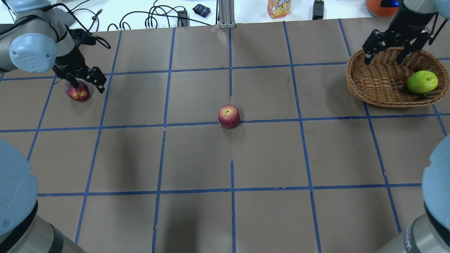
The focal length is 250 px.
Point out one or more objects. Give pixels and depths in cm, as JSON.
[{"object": "black cables on desk", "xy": [160, 16], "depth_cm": 123.0}, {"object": "black power adapter", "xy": [318, 7], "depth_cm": 116.1}, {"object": "dark blue checkered pouch", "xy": [202, 11], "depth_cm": 120.9}, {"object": "aluminium frame post", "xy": [226, 7], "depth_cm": 96.9}, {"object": "orange juice bottle", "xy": [276, 9], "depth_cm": 115.4}]
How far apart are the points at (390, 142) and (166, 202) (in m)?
0.766
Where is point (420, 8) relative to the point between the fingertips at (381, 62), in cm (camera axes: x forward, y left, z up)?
-17.2, 2.5, 7.3
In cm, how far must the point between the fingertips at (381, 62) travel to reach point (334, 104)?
22.1
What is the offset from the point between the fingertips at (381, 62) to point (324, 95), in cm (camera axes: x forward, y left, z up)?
19.9, 8.7, -7.0
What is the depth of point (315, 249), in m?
0.703
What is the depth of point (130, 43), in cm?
107.2
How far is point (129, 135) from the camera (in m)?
0.885
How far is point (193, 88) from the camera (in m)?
0.952
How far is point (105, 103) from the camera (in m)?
0.947
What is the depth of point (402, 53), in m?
0.690
